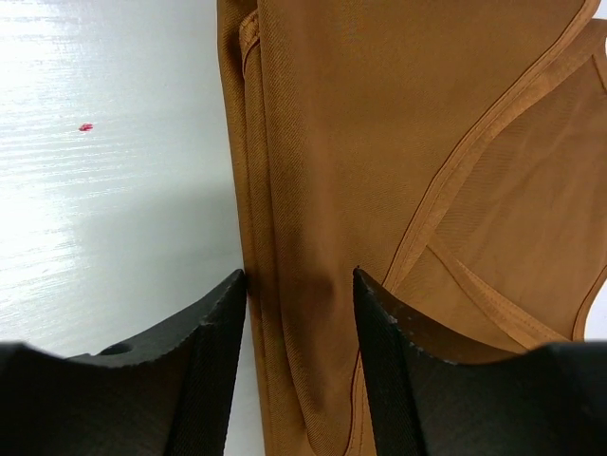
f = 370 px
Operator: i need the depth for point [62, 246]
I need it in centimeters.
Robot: approximately 12.1 cm
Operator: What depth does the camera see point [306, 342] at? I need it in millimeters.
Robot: approximately 158 mm
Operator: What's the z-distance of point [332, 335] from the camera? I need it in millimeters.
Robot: approximately 166 mm
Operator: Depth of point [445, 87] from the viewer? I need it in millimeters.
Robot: approximately 175 mm
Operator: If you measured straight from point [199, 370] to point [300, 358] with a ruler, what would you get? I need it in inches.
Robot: approximately 3.2 in
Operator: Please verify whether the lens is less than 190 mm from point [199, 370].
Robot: yes
